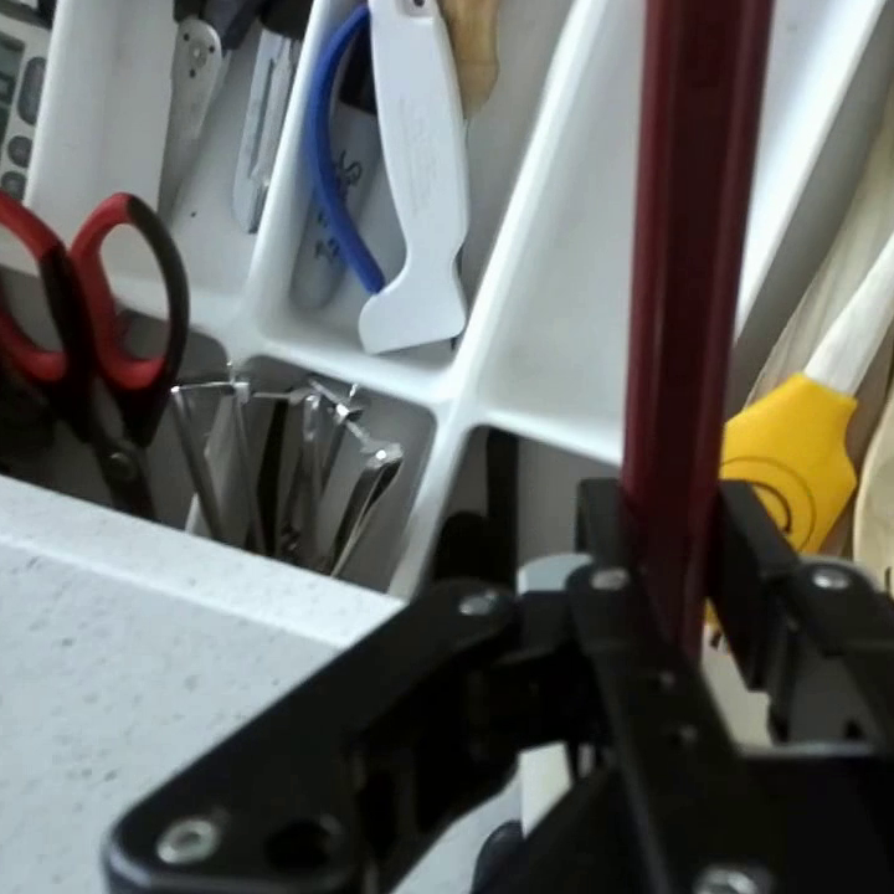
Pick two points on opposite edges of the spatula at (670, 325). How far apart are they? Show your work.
Actual span: about 1.6 cm
Endpoints: (629, 323), (733, 329)
Span in pixels = sqrt((733 - 629)^2 + (329 - 323)^2) = 104 px
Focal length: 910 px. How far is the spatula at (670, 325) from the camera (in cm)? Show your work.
Distance = focal length * actual span / span in pixels = 910 * 1.6 / 104 = 14.0 cm
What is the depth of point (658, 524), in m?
0.157
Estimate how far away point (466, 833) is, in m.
0.315
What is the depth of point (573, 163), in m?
0.365
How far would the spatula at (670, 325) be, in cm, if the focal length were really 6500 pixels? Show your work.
Distance = focal length * actual span / span in pixels = 6500 * 1.6 / 104 = 100.0 cm
